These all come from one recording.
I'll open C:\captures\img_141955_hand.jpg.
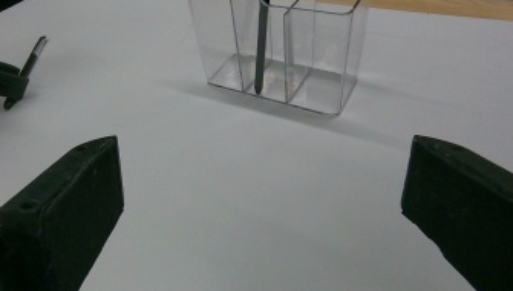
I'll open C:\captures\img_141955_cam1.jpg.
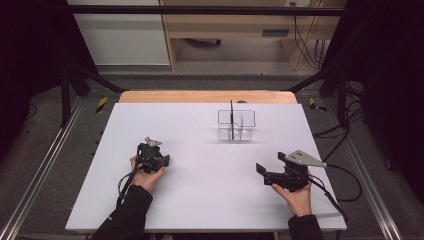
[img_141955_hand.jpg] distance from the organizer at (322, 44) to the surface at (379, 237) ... 126 mm.
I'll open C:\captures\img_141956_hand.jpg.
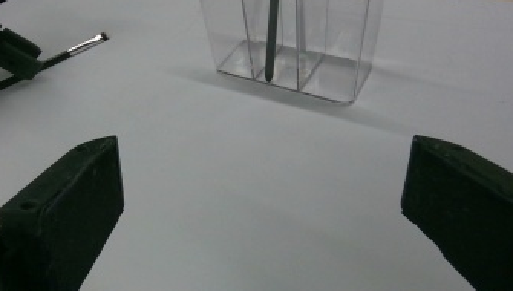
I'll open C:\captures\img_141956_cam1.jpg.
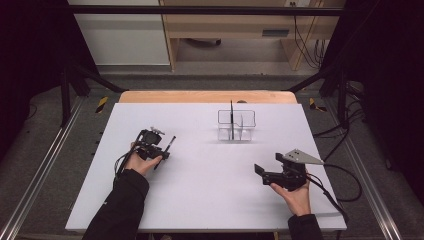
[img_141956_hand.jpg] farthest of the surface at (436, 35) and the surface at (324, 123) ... The surface at (436, 35).
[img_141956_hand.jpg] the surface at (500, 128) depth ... 229 mm.
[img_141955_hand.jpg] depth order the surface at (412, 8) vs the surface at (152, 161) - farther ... The surface at (412, 8).
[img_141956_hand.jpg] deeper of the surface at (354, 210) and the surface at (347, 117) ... The surface at (347, 117).
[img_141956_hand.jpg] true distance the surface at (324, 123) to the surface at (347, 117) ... 18 mm.
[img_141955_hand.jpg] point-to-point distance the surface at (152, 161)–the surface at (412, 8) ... 363 mm.
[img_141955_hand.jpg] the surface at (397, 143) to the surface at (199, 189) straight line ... 142 mm.
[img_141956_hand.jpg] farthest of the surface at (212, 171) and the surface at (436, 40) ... The surface at (436, 40).
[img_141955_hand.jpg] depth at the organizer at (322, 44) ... 224 mm.
